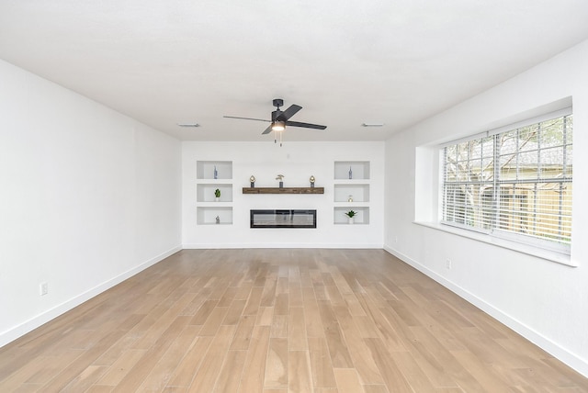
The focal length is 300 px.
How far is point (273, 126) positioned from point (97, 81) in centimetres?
180

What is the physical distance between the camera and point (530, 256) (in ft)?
8.75

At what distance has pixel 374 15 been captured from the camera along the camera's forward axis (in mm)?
1817

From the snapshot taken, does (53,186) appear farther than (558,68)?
Yes

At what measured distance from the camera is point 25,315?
270 cm

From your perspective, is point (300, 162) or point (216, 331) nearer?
point (216, 331)

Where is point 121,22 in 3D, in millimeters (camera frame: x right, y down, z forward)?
(-1108, -1120, 1912)

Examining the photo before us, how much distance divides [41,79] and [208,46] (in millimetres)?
1921

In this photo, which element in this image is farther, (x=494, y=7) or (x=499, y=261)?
(x=499, y=261)

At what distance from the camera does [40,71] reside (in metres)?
2.71

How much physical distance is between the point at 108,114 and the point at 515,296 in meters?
5.10

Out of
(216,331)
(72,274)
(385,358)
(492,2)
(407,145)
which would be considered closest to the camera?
(492,2)

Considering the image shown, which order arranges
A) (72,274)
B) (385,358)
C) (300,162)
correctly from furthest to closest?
(300,162) → (72,274) → (385,358)

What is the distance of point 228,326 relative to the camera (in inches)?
112

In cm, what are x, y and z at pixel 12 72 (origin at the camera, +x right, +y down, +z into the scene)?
(-244, -108, 258)

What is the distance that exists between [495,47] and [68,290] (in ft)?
15.1

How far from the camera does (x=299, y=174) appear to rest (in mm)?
6594

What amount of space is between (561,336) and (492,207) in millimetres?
1570

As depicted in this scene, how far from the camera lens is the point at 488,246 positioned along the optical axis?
10.5 ft

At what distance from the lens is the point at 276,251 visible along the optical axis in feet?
20.5

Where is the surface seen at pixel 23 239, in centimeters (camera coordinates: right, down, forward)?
(-244, 39, 268)

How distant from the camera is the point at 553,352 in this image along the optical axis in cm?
237

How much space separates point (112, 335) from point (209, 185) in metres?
4.50
